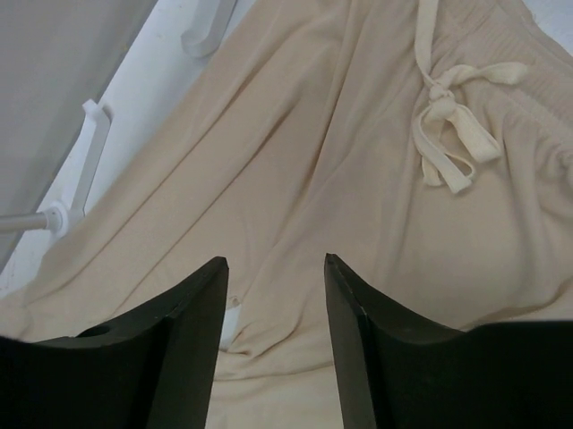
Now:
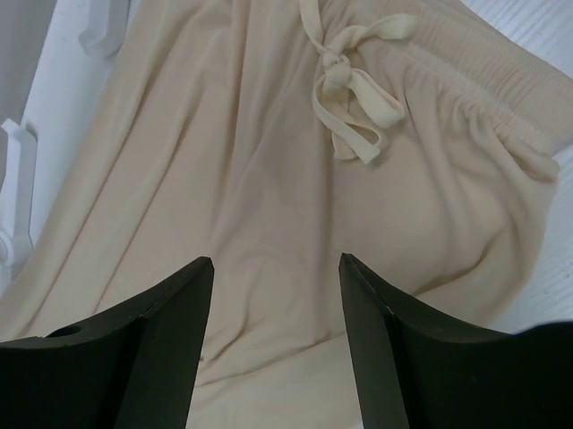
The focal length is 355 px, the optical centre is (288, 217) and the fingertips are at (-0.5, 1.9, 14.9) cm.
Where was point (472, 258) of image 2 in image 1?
[545, 296]
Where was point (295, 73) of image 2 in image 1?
[396, 98]
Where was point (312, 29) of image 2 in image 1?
[422, 62]
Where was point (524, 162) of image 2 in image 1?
out of view
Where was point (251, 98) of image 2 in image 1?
[347, 113]
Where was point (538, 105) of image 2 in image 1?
out of view
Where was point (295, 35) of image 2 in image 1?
[400, 63]
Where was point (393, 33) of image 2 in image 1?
[503, 78]
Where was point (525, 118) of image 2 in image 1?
out of view
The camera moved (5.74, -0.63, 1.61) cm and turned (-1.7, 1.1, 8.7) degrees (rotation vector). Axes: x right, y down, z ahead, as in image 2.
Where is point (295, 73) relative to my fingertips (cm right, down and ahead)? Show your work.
In image 1: (396, 98)
Lens distortion: small
Corrected for the turn = (396, 98) rotated by (1.7, -1.1, -8.7) degrees = (370, 72)
Shift in x = 370 - 295 = 75 px
Pixels from centre = 370 - 288 = 82 px
Depth = (focal length × move right - pixels from centre × move ahead) / shift = (355 × 5.74 - 82 × 1.61) / 75 = (2037.7 - 132.02) / 75 = 1905.68 / 75 = 25.4 cm
Right of the camera = (x - centre x) × depth / focal length = (295 - 288) × 25.4 / 355 = 0.5 cm
Down from the camera = (y - centre y) × depth / focal length = (73 - 217) × 25.4 / 355 = -10.3 cm
Offset = (right, down, depth) - fingertips = (0.5, -10.3, 25.4) - (-0.5, 1.9, 14.9) = (1.0, -12.2, 10.5) cm
Between the fingers? no
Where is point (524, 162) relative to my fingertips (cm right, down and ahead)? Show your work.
In image 1: out of view, so can't triangulate
Estimated depth ≈ 20.0 cm
Right of the camera ≈ 13.5 cm
Down from the camera ≈ -3.1 cm
Offset = (right, down, depth) - fingertips = (13.5, -3.1, 20.0) - (-0.5, 1.9, 14.9) = (14.0, -5.0, 5.1) cm
Between the fingers? no
